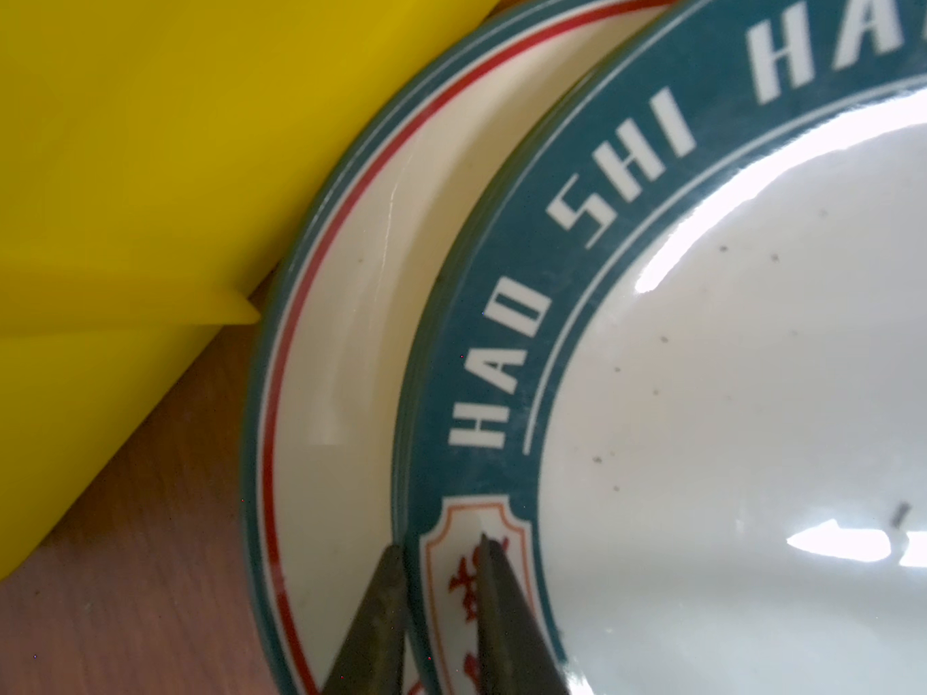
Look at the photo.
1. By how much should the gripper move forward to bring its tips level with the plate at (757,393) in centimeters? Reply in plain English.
The plate at (757,393): 1.4 cm.
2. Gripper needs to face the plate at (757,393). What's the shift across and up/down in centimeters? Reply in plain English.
Go 6.5 cm to the right and 3.0 cm up.
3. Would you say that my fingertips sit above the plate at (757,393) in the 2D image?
No.
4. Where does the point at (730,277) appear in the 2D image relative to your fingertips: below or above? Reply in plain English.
In the 2D image, the point at (730,277) is above the fingertips.
